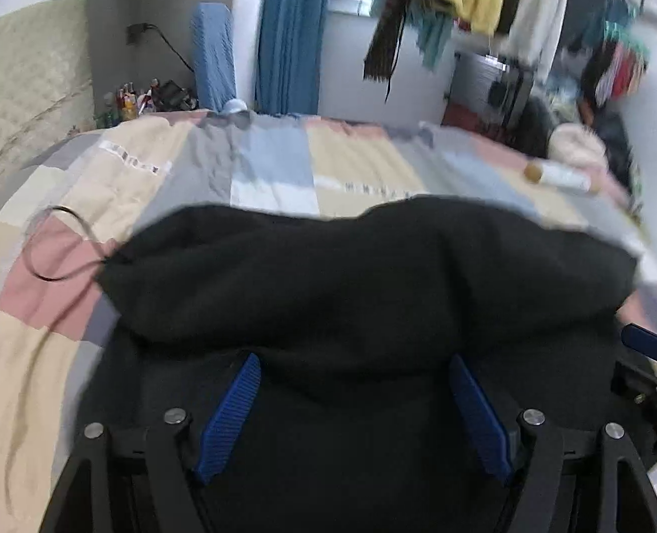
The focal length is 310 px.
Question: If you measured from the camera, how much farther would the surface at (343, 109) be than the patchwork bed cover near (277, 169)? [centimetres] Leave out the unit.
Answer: 143.0

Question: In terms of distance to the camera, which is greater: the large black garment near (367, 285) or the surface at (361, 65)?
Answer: surface at (361, 65)

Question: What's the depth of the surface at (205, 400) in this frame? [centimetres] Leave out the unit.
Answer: 7.9

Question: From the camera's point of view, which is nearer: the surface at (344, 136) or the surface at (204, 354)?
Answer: surface at (204, 354)

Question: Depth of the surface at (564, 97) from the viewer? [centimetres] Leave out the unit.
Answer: 129.6

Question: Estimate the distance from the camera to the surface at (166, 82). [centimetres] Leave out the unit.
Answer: 86.9

